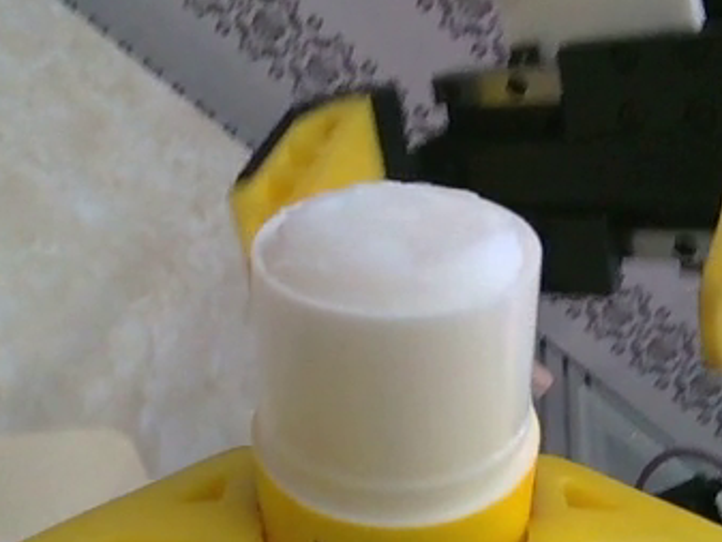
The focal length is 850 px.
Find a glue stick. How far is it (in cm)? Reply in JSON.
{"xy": [393, 285], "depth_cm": 6.0}
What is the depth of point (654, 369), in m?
0.817
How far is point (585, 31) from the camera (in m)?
0.215
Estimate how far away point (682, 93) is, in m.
0.196
